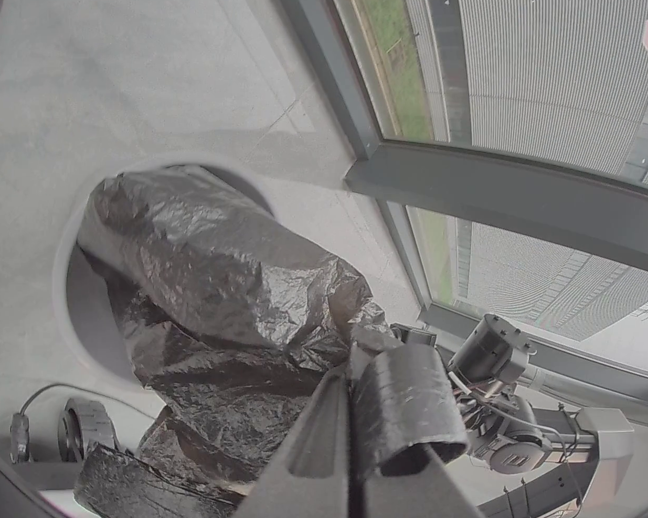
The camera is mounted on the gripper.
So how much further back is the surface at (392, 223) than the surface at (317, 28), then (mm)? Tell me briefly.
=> About 557 millimeters.
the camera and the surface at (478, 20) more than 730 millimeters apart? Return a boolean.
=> False
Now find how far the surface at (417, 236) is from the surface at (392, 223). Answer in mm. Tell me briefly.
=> Close to 226 millimeters.
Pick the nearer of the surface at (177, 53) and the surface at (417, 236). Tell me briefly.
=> The surface at (177, 53), it seems.
